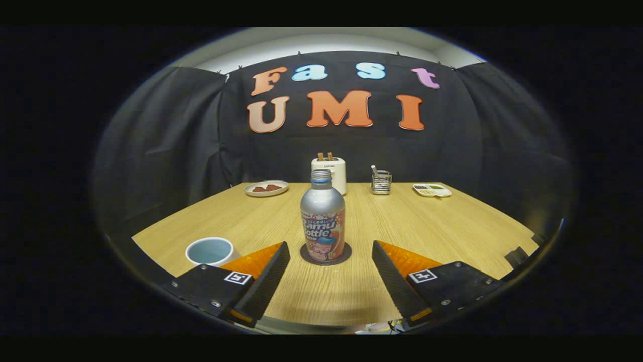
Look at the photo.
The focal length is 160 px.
Does the spot at pixel (417, 131) appear deeper in the image than the coaster? Write 1 for yes and 0 for no. Answer "NOT_FOUND" if you can't see it.

1

Find a bottle and give the pixel. Answer "NOT_FOUND" if you can't see it.

(322, 221)

Tell me how far into the scene the spot at pixel (362, 130) sits, measured from the camera. Use cm. Number only.

86

How far off is the spot at pixel (425, 105) from the spot at pixel (293, 302)? Use cm. Number only.

115

